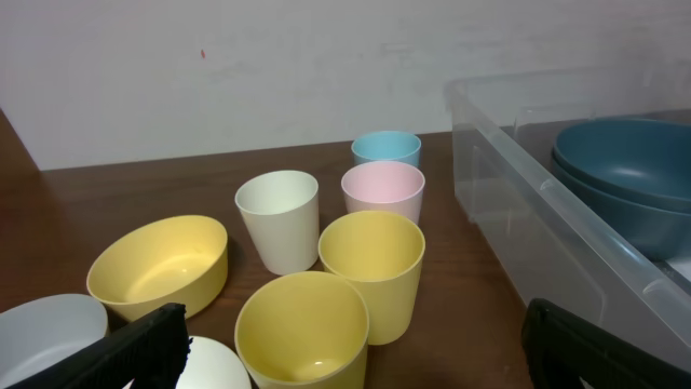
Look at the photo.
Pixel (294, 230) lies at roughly thirty-one centimetres from the camera.
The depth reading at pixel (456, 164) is forty centimetres.
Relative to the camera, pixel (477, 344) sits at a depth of twenty-seven centimetres.
